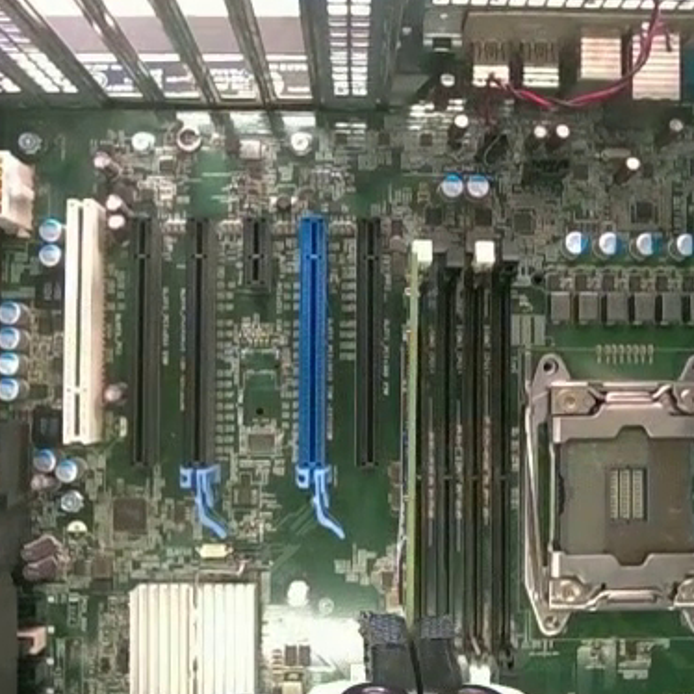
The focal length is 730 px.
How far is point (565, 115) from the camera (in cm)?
27.8
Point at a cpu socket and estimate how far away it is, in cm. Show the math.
Position in the image: (626, 470)
Endpoints: (633, 383), (633, 609)
Span in the image = 609 - 383 = 226 px
Physical span ≈ 8.3 cm
Distance = focal length · physical span / span in the image = 730 · 8.3 / 226 = 26.8 cm
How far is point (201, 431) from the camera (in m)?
0.261
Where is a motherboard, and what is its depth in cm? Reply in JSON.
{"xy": [503, 368], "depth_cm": 27.3}
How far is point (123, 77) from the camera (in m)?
0.251
